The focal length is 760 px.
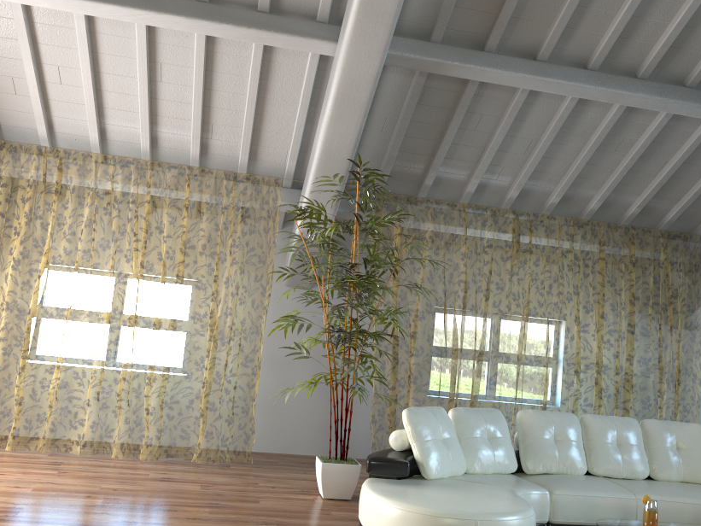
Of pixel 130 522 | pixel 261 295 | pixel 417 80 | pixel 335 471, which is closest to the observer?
pixel 130 522

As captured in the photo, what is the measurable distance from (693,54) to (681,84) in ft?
1.04

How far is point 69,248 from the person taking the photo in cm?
1442

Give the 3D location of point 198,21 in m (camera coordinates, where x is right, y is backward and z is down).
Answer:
(-1.05, -5.26, -1.67)

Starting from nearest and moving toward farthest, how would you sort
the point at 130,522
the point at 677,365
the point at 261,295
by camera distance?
1. the point at 130,522
2. the point at 261,295
3. the point at 677,365

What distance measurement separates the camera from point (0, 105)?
6.37m

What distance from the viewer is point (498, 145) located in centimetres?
660

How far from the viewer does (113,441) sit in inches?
477

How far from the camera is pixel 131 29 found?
5.66 meters

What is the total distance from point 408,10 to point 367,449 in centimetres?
435

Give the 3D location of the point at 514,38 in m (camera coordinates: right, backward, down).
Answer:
(1.24, -5.66, -1.70)

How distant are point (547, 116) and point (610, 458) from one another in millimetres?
2854

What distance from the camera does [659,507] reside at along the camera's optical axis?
15.4 feet

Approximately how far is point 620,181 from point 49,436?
10945 mm

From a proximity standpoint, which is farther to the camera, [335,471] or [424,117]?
[424,117]

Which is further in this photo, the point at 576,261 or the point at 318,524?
the point at 576,261

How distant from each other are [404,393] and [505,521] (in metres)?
8.76

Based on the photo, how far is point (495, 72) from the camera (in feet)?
18.4

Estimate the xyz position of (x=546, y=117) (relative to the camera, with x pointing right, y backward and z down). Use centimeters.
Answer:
(167, -638, -124)

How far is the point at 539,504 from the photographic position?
15.0 ft

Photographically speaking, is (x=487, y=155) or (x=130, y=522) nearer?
(x=130, y=522)

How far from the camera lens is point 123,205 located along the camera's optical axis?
569 inches

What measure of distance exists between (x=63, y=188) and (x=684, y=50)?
39.6ft
